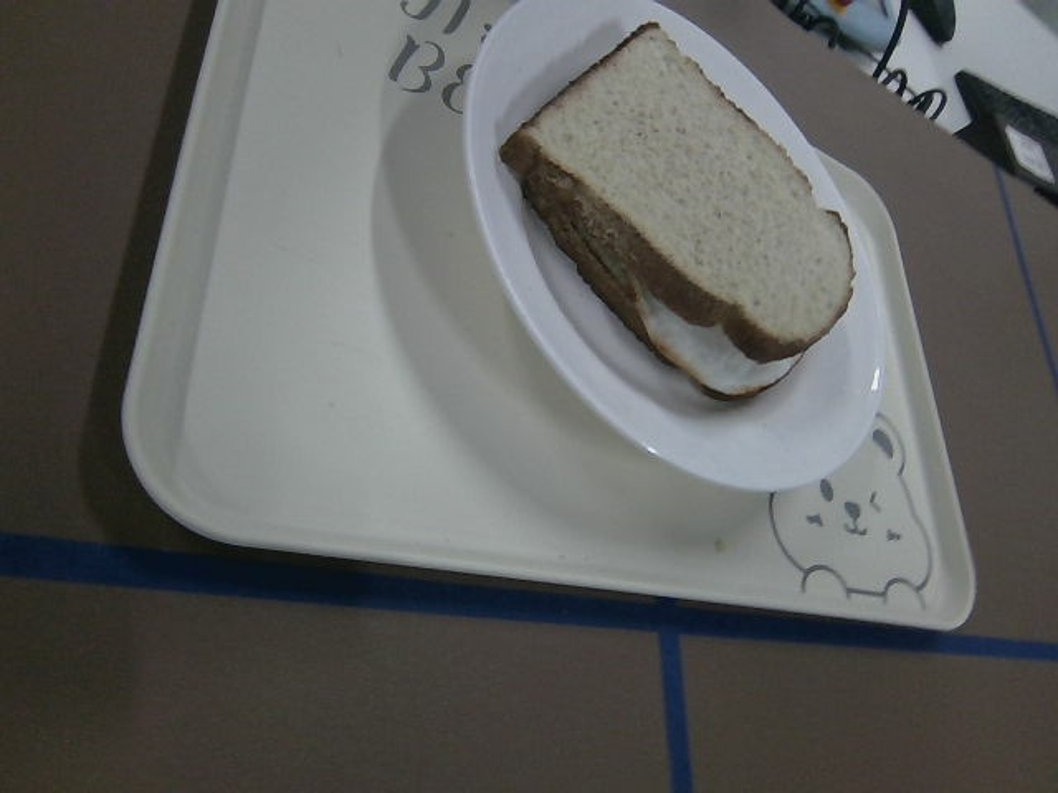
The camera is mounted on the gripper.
the bread seen at (x=678, y=182) width, estimated (m): 0.13
the bread seen at (x=678, y=182) camera depth (m): 0.28
